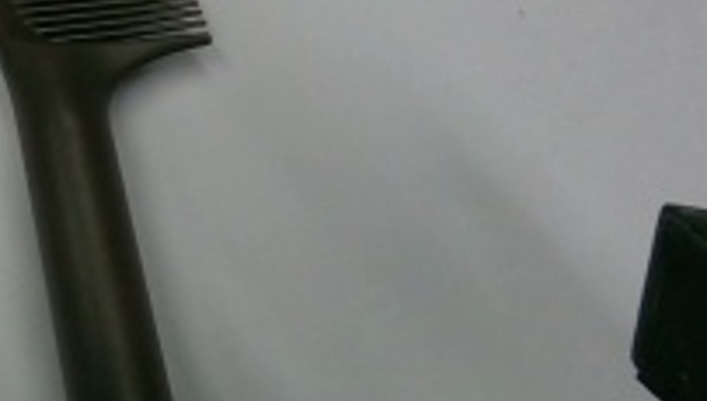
range offset the point at (673,127) behind the comb at (74,113):
6.4 centimetres
distance from camera to the point at (457,364):
17.1 centimetres
the point at (99,109) camera distance:
14.7 centimetres
greater camera distance (the point at (552,200), the point at (196,319)):
the point at (552,200)
viewer distance to the point at (687,151):
20.6 centimetres
the point at (698,64) distance from viewpoint:
21.5 centimetres
